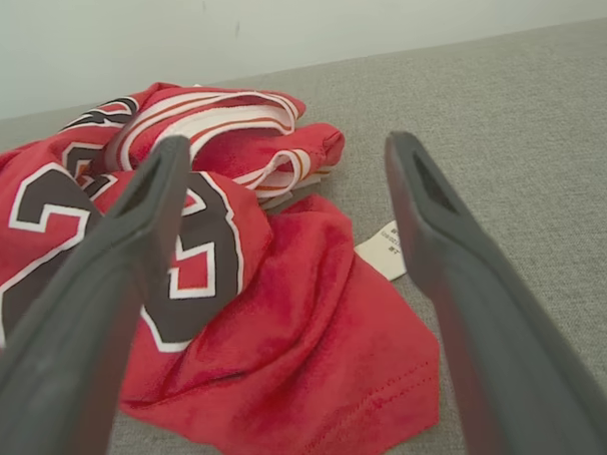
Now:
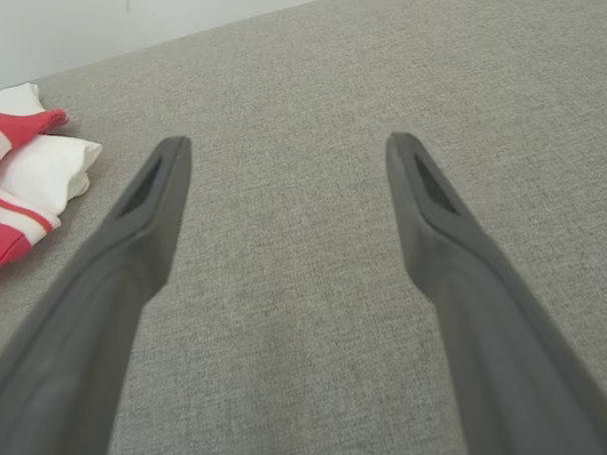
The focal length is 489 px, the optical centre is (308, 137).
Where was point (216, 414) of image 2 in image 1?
out of view
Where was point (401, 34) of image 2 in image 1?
[532, 99]
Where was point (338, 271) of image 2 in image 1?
hidden
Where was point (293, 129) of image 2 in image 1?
hidden
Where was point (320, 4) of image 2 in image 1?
[438, 54]
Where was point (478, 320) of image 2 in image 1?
on the gripper
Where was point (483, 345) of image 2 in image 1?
on the gripper
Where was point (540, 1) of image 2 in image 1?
out of view
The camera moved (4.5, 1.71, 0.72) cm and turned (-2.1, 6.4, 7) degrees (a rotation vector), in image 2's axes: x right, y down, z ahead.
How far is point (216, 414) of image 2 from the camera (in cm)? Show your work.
In image 1: out of view, so can't triangulate
Depth ≈ 16.0 cm
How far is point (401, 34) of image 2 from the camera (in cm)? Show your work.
In image 1: (532, 99)
Lens distortion: small
Without the rotation = (532, 99) rotated by (2.1, -6.4, -7) degrees = (463, 60)
Parallax in x = 463 - 401 = 62 px
Pixels from centre = 463 - 308 = 155 px
Depth = (focal length * move right - pixels from centre * move ahead) / parallax = (489 * 4.5 - 155 * 0.72) / 62 = (2200.5 - 111.6) / 62 = 2088.9 / 62 = 33.7 cm
